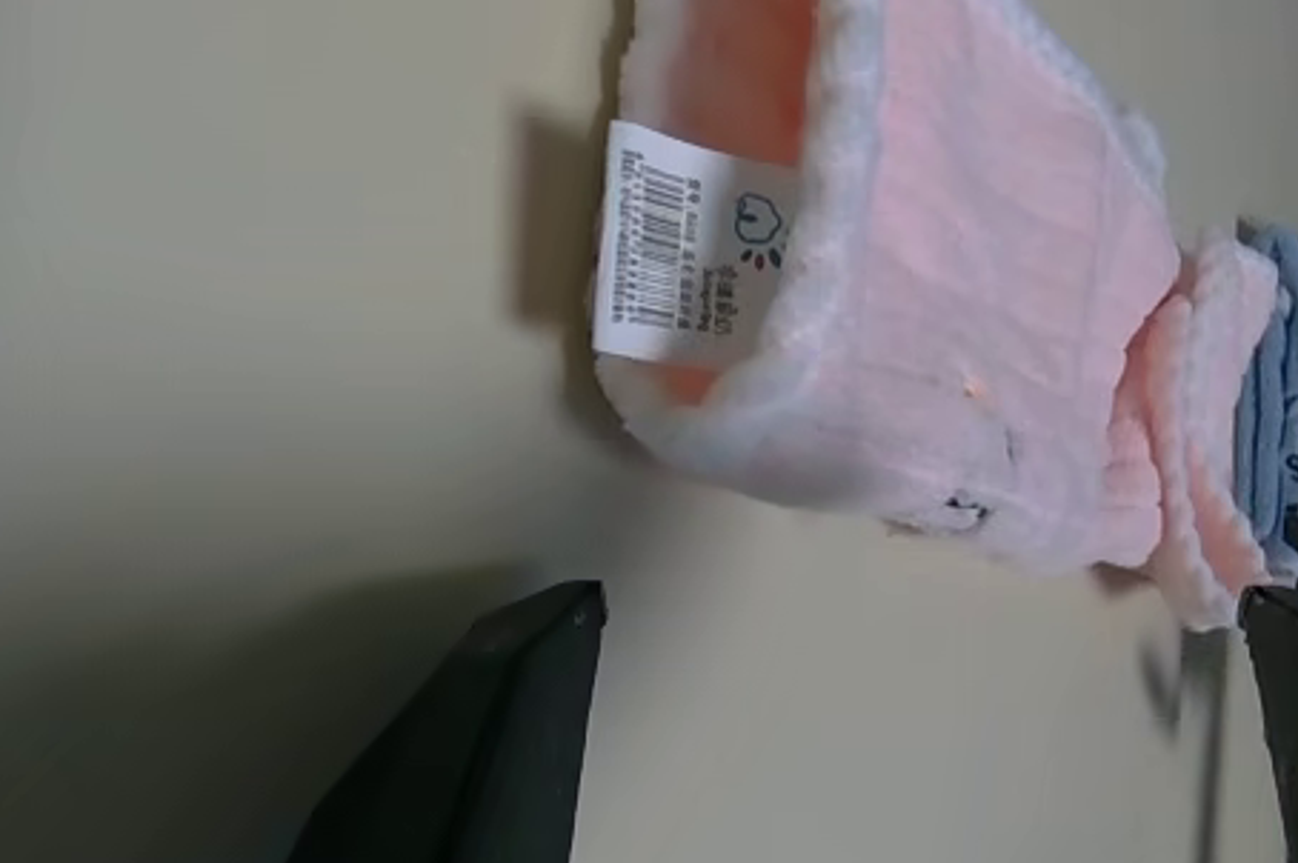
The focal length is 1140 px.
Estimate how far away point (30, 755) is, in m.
0.084
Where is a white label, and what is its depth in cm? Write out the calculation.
Pixel: (693, 247)
Edges: (673, 363), (706, 149)
Size in the image = √((706 − 673)² + (363 − 149)²) = 217 px
Physical size ≈ 2.7 cm
Depth = focal length × physical size ÷ size in the image = 1140 × 2.7 ÷ 217 = 14.2 cm
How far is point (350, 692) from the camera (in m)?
0.109
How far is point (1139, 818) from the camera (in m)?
0.414
